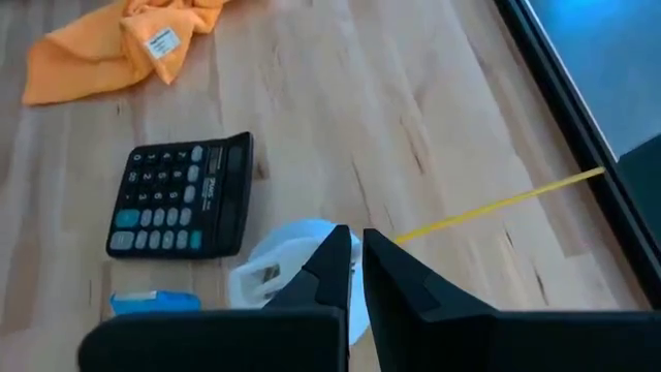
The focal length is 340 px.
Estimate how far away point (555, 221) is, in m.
0.324
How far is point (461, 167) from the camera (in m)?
0.347
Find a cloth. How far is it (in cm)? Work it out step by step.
Pixel: (127, 40)
Edges: (27, 61), (211, 30)
Apparent span = √((211 − 27)² + (61 − 30)²) = 187 px
True span ≈ 21.6 cm
Depth = focal length × true span ÷ apparent span = 340 × 21.6 ÷ 187 = 39.3 cm
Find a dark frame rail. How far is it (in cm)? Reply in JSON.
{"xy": [591, 151], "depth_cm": 33.1}
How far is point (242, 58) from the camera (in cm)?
40.4
